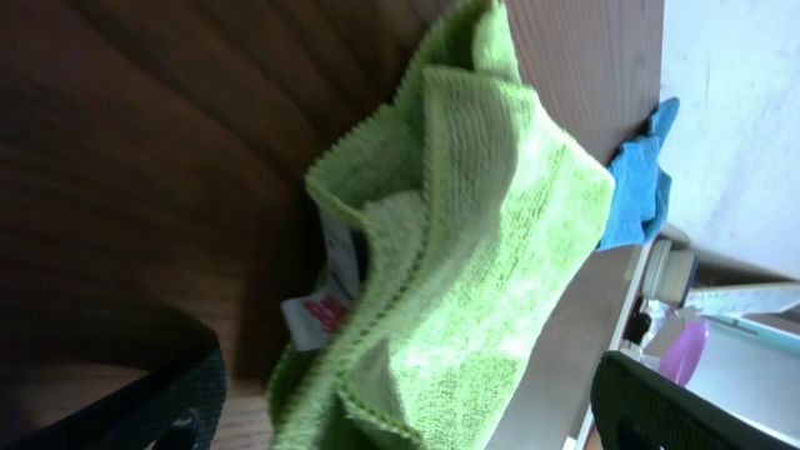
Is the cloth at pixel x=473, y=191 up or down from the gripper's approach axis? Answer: Up.
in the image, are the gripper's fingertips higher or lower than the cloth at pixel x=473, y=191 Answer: Lower.
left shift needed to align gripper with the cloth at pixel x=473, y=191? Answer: No.
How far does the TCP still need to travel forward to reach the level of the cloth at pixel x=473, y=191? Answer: 2.5 cm.
